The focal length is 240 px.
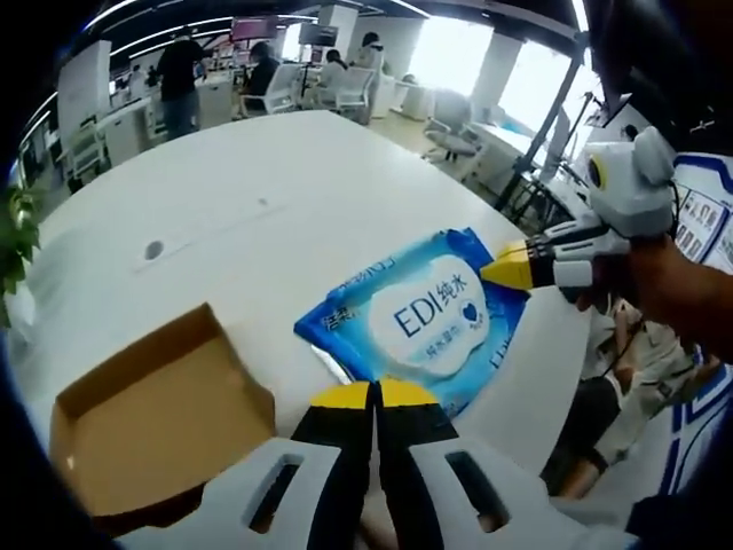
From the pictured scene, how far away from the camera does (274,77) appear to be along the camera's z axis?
1.50m

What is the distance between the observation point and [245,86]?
158.5 cm

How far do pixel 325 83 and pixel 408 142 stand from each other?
1.36 m

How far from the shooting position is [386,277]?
155 millimetres

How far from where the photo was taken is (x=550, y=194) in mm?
527

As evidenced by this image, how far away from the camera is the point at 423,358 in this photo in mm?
138

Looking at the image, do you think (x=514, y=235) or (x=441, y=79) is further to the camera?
(x=441, y=79)

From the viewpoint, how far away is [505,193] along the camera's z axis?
767mm

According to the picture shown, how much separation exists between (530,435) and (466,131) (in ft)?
9.48

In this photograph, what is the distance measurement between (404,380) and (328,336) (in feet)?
0.16

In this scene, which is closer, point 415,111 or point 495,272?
point 495,272

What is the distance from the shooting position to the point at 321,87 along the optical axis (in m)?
2.20

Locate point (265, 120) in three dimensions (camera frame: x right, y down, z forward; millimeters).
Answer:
(-396, -545, 676)

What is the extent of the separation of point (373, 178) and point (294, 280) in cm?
31.9

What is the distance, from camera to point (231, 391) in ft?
0.61

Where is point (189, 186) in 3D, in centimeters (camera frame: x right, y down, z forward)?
(-39.3, -18.3, 37.4)

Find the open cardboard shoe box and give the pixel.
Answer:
(149, 407)

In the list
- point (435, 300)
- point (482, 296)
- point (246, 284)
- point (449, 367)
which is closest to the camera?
point (449, 367)

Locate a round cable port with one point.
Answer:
(154, 249)
